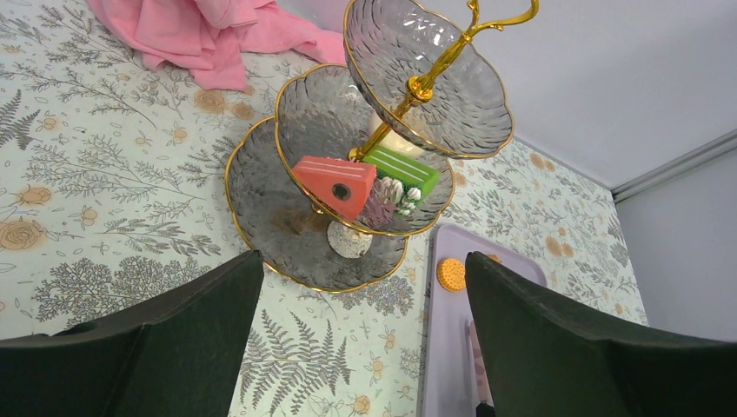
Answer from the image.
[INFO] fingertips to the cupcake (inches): 11.6
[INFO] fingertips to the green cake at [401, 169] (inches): 8.7
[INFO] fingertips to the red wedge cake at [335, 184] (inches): 7.2
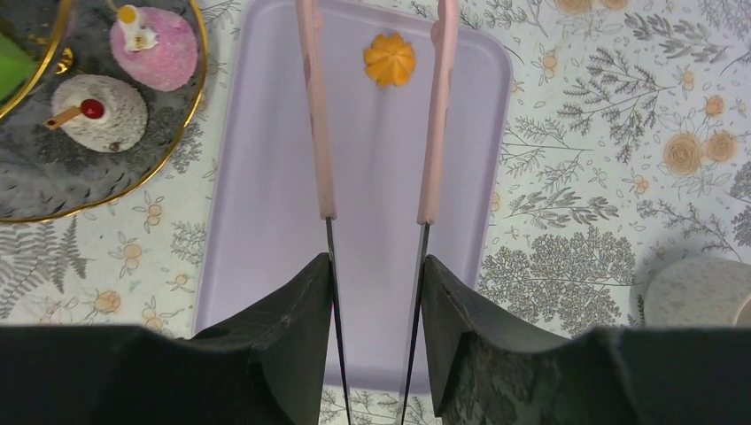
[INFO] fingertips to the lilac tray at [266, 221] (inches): 7.2
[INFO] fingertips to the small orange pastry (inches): 8.3
